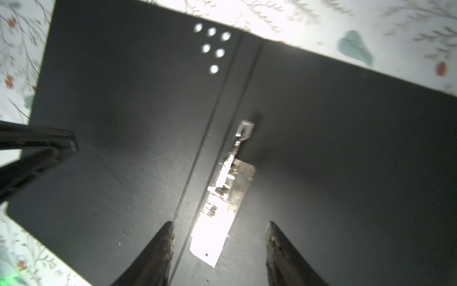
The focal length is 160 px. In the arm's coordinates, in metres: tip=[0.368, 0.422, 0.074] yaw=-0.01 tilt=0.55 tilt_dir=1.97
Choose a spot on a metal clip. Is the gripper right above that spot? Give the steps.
Metal clip: at (227, 191)
Going straight down, the gripper lands at: (233, 199)
Offset right in the picture ≈ -0.005 m
Offset up in the picture ≈ 0.007 m
Picture right, in the arm's axes = (cos(yaw), sin(yaw)) = (cos(-0.01), sin(-0.01)) = (1.000, -0.010)
Picture up, in the arm's axes = (-sin(yaw), cos(yaw)) = (0.010, 1.000)
Move = offset right × picture right + offset up × picture up = -0.005 × (1.000, -0.010) + 0.007 × (0.010, 1.000) = (-0.005, 0.007) m
Target = tip + move = (0.368, 0.422) + (-0.005, 0.007) = (0.363, 0.429) m
Length of the move = √((-0.005)² + 0.007²) = 0.009 m
Lined up (within 0.02 m)? 0.009 < 0.02, so yes
